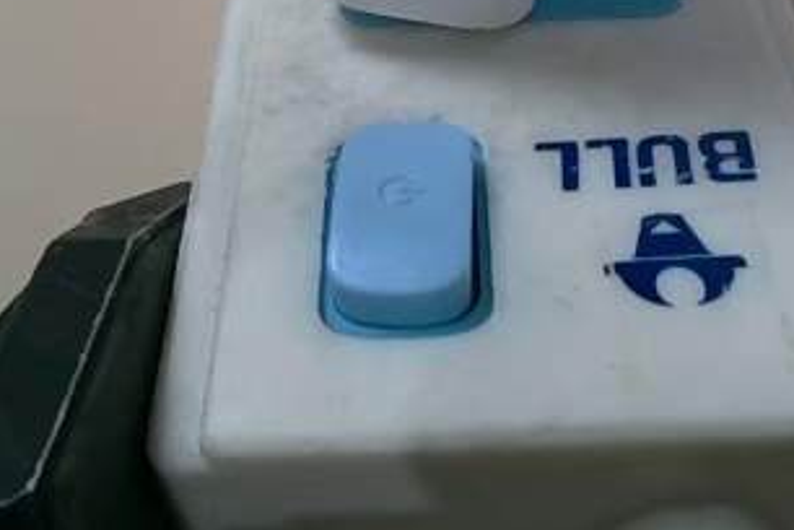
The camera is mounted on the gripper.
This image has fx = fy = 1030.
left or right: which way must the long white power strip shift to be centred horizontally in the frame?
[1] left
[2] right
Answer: [1]
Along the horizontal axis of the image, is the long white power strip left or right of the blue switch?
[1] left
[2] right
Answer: [2]
